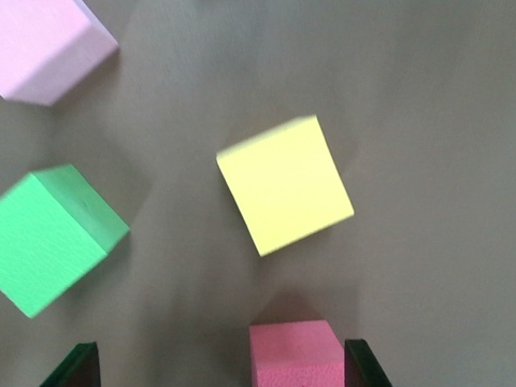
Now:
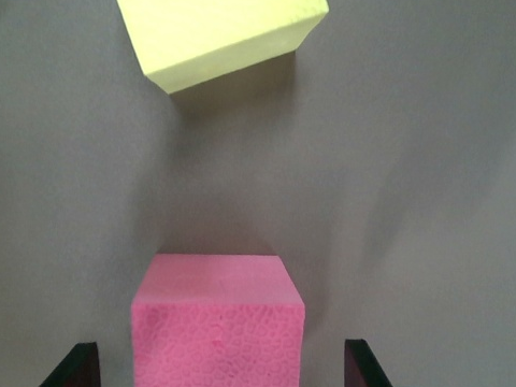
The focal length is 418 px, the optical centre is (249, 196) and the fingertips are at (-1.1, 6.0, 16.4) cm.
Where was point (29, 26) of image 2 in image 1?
[166, 200]
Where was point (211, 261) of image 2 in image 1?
[286, 329]
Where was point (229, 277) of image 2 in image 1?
[302, 343]
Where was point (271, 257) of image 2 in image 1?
[321, 322]
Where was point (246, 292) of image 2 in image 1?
[315, 354]
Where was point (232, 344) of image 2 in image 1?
[312, 386]
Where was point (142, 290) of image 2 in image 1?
[258, 359]
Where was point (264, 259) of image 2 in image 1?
[318, 324]
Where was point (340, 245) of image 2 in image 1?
[362, 308]
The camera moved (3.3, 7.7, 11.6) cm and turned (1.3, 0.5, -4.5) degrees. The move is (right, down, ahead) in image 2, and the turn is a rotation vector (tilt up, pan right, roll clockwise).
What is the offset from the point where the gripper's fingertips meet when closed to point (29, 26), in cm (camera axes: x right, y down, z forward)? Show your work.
Match in image 1: (166, 200)
Lens distortion: small
Corrected for the turn = (166, 200) rotated by (-1.3, -0.5, 4.5) degrees = (162, 203)
Shift in y = 203 - 26 = 177 px
Pixels from centre = 203 - 196 = 7 px
Depth = (focal length * move down - pixels from centre * move ahead) / shift = (418 * 7.7 - 7 * 11.6) / 177 = (3218.6 - 81.2) / 177 = 3137.4 / 177 = 17.7 cm
Right of the camera: about -9.5 cm
Down from the camera: about -7.3 cm
Offset = (right, down, depth) - fingertips = (-9.5, -7.3, 17.7) - (-1.1, 6.0, 16.4) = (-8.4, -13.3, 1.3) cm
Is that point where the fingertips would close? no
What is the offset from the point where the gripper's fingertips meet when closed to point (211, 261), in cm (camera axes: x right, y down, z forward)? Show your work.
Match in image 1: (286, 329)
Lens distortion: small
Corrected for the turn = (286, 329) rotated by (-1.3, -0.5, 4.5) degrees = (272, 342)
Shift in y = 342 - 261 = 81 px
Pixels from centre = 342 - 196 = 146 px
Depth = (focal length * move down - pixels from centre * move ahead) / shift = (418 * 7.7 - 146 * 11.6) / 81 = (3218.6 - 1693.6) / 81 = 1525 / 81 = 18.8 cm
Right of the camera = (x - centre x) * depth / focal length = (211 - 249) * 18.8 / 418 = -1.7 cm
Down from the camera = (y - centre y) * depth / focal length = (261 - 196) * 18.8 / 418 = 2.9 cm
Offset = (right, down, depth) - fingertips = (-1.7, 2.9, 18.8) - (-1.1, 6.0, 16.4) = (-0.6, -3.1, 2.4) cm
Is that point where the fingertips would close? no
